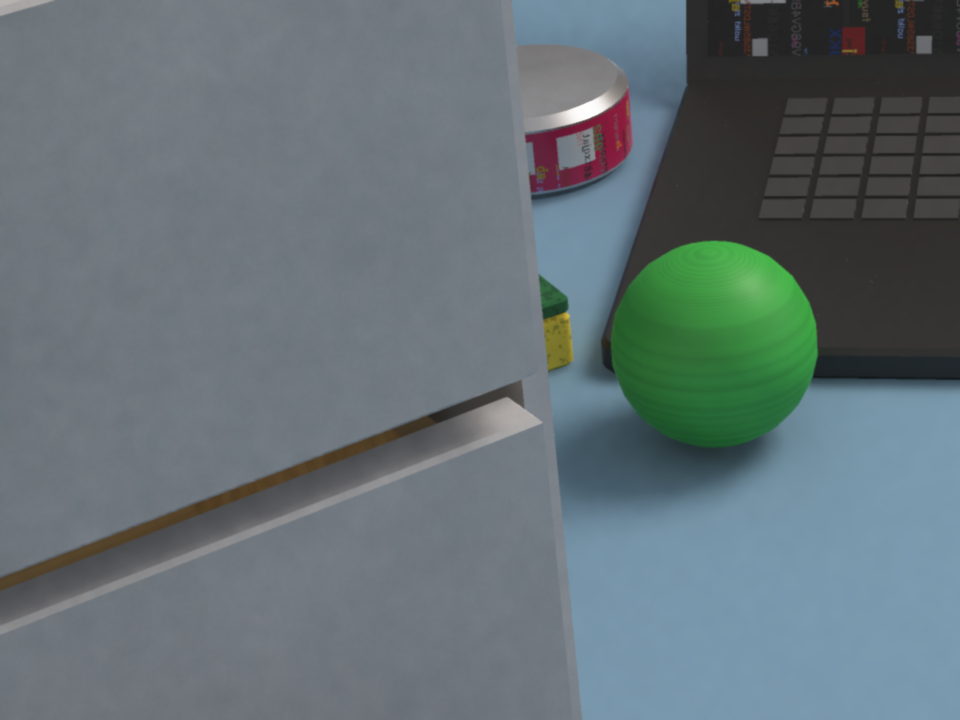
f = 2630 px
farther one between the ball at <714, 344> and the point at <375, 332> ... ball at <714, 344>
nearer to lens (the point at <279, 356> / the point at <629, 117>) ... point at <279, 356>
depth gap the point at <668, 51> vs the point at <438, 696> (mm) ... 674
